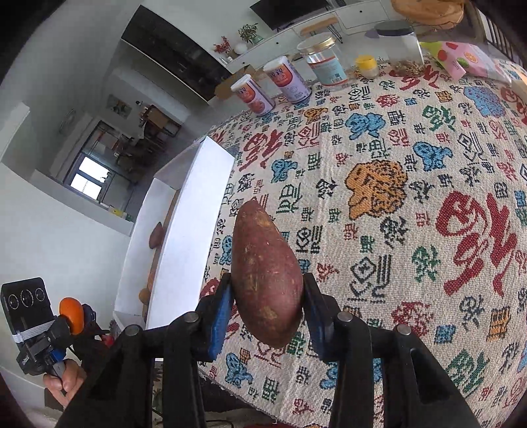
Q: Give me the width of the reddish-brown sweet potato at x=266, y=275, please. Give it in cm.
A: Something like 3.7 centimetres.
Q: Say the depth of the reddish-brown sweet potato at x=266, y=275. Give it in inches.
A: Maybe 3.8 inches.
